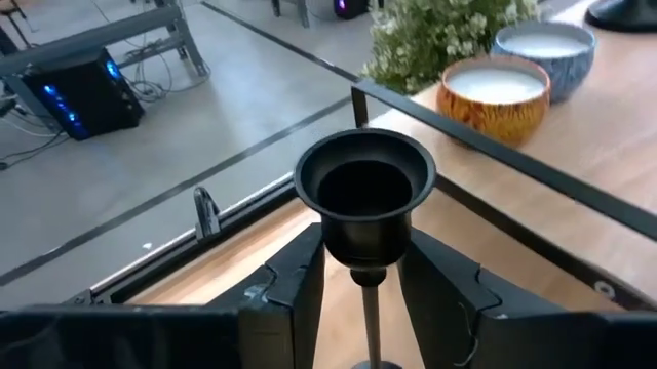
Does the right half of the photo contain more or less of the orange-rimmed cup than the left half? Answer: More.
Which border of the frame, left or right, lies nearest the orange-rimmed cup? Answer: Right.
